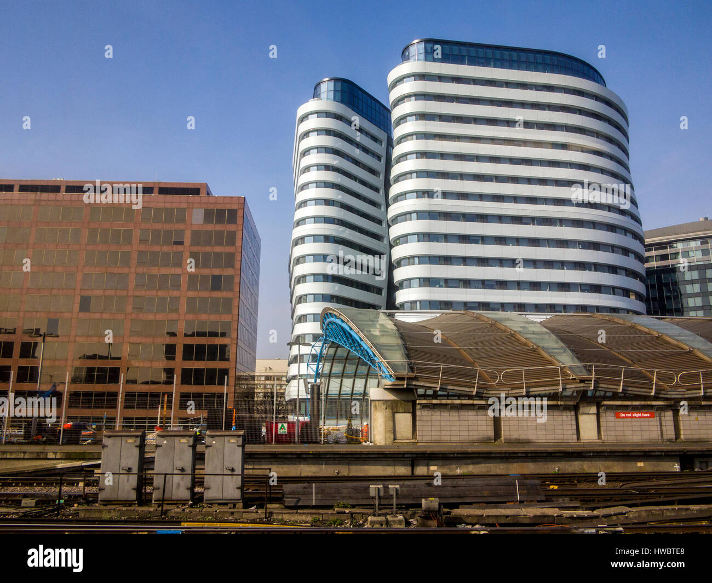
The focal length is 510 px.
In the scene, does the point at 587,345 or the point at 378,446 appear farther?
the point at 587,345

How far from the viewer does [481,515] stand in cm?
1332

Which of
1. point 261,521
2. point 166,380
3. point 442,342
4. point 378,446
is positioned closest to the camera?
point 261,521

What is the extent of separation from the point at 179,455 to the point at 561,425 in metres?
20.2

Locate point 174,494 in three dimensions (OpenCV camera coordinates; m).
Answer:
(-5.19, 5.81, 14.70)

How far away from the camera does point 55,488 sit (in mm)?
17359

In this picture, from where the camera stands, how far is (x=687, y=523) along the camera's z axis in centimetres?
1309

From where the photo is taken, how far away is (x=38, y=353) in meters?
63.0

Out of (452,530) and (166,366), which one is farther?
(166,366)

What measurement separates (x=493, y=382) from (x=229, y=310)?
145ft

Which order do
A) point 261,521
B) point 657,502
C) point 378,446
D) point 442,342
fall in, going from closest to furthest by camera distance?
point 261,521 < point 657,502 < point 378,446 < point 442,342

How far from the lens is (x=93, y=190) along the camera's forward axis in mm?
77000

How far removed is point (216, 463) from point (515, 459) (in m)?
13.5

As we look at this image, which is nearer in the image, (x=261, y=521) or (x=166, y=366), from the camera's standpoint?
(x=261, y=521)

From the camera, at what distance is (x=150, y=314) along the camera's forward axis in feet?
213

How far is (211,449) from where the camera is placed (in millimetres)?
14852

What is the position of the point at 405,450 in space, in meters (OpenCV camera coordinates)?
(2.05, 6.67, 21.47)

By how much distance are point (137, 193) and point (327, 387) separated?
46978mm

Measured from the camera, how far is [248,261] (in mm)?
78062

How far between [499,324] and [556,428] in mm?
11737

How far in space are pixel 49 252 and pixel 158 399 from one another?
2416cm

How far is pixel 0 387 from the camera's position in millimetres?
62188

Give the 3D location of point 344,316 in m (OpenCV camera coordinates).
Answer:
(-0.79, 1.69, 34.44)
